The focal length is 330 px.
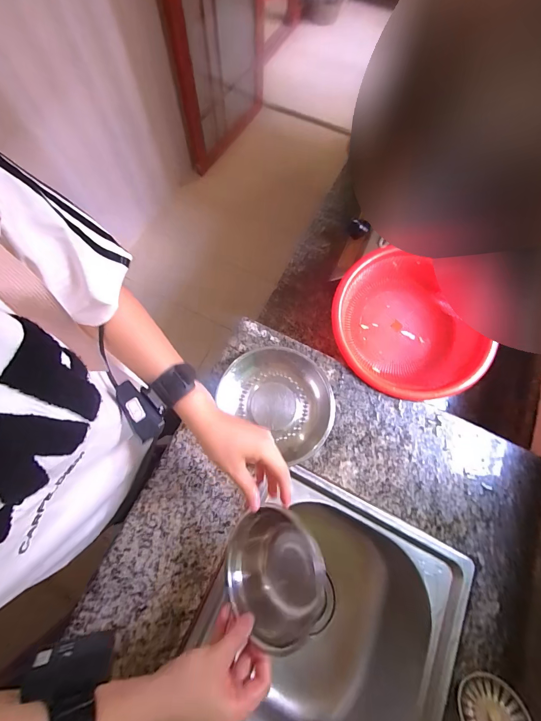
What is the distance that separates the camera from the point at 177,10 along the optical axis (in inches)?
40.40

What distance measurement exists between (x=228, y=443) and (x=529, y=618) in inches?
19.23

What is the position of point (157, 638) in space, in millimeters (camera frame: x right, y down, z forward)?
(-154, 367, 494)

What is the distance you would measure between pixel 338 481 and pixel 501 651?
0.285m

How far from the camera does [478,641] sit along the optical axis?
513 millimetres

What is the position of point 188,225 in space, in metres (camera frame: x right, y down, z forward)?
(-0.427, -0.720, 1.614)

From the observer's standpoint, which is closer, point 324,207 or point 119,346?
point 119,346

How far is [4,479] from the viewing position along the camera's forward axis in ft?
0.705

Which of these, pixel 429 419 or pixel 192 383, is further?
pixel 429 419

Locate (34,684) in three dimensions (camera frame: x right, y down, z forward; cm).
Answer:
(-20.1, 26.9, 31.1)

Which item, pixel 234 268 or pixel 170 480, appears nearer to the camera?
pixel 170 480

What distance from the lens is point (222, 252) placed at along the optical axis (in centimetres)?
164.4

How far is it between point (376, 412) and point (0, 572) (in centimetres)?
50.6

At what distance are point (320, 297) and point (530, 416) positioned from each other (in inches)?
18.62

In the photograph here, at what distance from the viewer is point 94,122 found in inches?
38.07

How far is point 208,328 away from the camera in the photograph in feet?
4.899

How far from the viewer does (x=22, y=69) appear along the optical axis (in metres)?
0.767

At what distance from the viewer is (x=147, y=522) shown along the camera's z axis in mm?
527

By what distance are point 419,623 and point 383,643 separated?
6.8cm

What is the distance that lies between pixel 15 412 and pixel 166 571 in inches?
15.87

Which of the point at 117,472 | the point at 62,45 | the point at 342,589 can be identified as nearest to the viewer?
the point at 117,472

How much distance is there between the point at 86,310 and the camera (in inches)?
13.28

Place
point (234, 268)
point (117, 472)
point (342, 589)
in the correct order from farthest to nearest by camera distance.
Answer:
1. point (234, 268)
2. point (342, 589)
3. point (117, 472)
